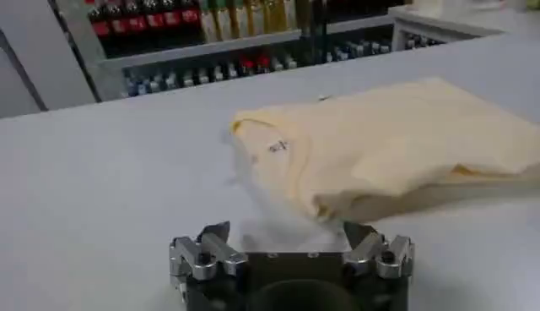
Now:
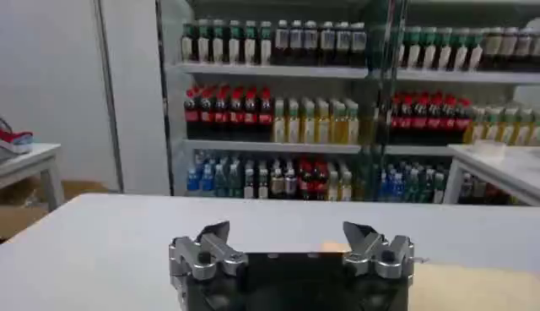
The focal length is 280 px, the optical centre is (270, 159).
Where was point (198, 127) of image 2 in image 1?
[115, 41]
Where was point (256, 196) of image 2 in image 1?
hidden
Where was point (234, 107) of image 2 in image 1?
[150, 8]
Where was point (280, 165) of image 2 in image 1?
[221, 69]
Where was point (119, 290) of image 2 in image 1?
[11, 200]
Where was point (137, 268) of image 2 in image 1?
[34, 176]
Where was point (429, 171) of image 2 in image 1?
[374, 45]
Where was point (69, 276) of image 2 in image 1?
out of view
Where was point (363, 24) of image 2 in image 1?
out of view
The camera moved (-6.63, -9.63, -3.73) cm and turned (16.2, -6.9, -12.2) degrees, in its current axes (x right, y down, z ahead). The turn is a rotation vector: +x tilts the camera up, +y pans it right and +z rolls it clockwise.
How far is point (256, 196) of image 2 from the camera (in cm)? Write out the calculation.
In image 1: hidden, so can't triangulate
Estimated depth ~ 147.9 cm
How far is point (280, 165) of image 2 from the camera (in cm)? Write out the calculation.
In image 1: (221, 69)
Lens distortion: small
With the camera's turn undone = (221, 69) rotated by (-16.2, 6.9, 12.2) degrees = (267, 147)
Disparity in y = 147 - 165 = -18 px
Pixels from centre = 147 - 159 = -12 px
Depth = (focal length * move down - pixels from centre * move ahead) / disparity = (280 * (-9.63) - (-12) * (-3.73)) / (-18) = (-2696.4 - 44.76) / (-18) = -2741.16 / (-18) = 152.3 cm
